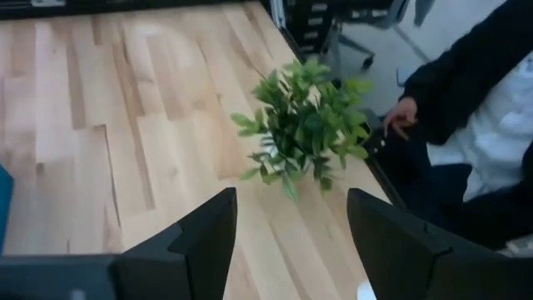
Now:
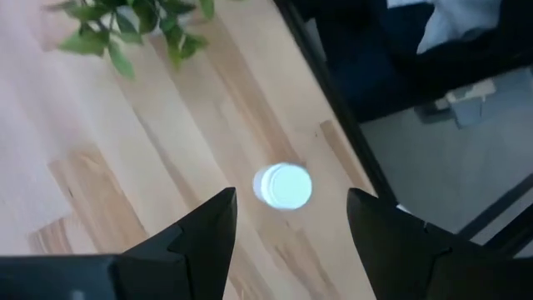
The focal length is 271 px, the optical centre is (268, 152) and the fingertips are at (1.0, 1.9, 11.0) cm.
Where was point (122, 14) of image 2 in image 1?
[290, 162]
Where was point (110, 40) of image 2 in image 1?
[284, 175]
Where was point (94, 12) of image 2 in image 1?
[279, 158]
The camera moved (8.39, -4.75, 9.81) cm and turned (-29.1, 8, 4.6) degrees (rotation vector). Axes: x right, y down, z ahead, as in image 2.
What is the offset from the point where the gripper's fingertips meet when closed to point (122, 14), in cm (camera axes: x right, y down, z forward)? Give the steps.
Same point in image 1: (290, 162)
Lens distortion: small
With the camera's turn undone = (290, 162) rotated by (29.1, -8, -4.6) degrees = (246, 14)
Disparity in x = 246 - 122 = 124 px
Pixels from centre = 246 - 268 = -22 px
Depth = (focal length × move right - pixels from centre × move ahead) / disparity = (271 × 8.39 - (-22) × 9.81) / 124 = (2273.69 - (-215.82)) / 124 = 2489.51 / 124 = 20.1 cm
Right of the camera ≈ -11.1 cm
Down from the camera ≈ -10.4 cm
Offset = (right, down, depth) - fingertips = (-11.1, -10.4, 20.1) - (1.0, 1.9, 11.0) = (-12.1, -12.3, 9.1) cm
Between the fingers? no
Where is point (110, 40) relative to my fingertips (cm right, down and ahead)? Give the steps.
Same point in image 1: (284, 175)
Lens distortion: small
With the camera's turn undone = (284, 175) rotated by (29.1, -8, -4.6) degrees = (241, 30)
Disparity in x = 241 - 110 = 131 px
Pixels from centre = 241 - 268 = -27 px
Depth = (focal length × move right - pixels from centre × move ahead) / disparity = (271 × 8.39 - (-27) × 9.81) / 131 = (2273.69 - (-264.87)) / 131 = 2538.56 / 131 = 19.4 cm
Right of the camera ≈ -11.5 cm
Down from the camera ≈ -8.2 cm
Offset = (right, down, depth) - fingertips = (-11.5, -8.2, 19.4) - (1.0, 1.9, 11.0) = (-12.5, -10.1, 8.4) cm
Between the fingers? no
